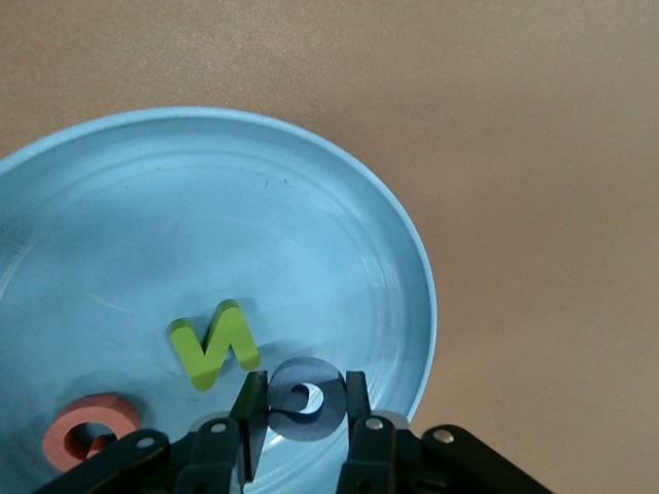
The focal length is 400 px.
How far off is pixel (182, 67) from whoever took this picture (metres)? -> 0.142 metres
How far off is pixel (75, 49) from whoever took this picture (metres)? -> 0.129 metres
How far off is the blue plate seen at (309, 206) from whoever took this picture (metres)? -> 0.165 metres
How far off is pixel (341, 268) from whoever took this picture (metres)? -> 0.179 metres
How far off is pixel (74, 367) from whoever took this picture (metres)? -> 0.150 metres
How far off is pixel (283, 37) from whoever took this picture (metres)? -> 0.151 metres
